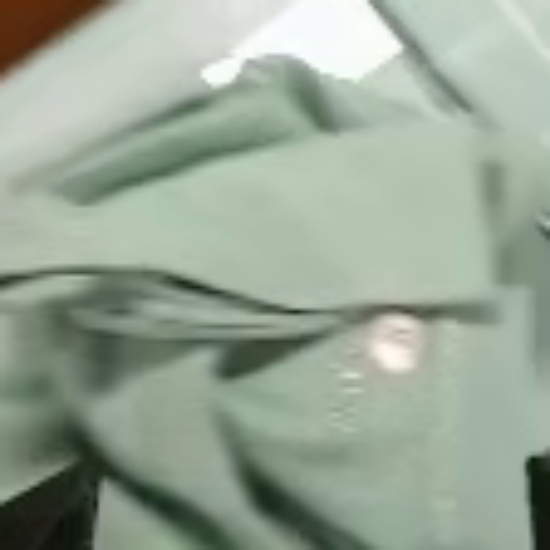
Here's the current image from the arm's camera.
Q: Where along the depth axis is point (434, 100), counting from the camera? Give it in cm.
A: 42.8 cm or so.
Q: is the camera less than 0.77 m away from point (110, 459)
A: Yep.
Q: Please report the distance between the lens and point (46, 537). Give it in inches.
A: 6.4 in.
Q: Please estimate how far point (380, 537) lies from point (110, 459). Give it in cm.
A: Roughly 10.0 cm.
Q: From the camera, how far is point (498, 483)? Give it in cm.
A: Close to 36.6 cm.
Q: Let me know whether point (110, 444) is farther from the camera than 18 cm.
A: Yep.
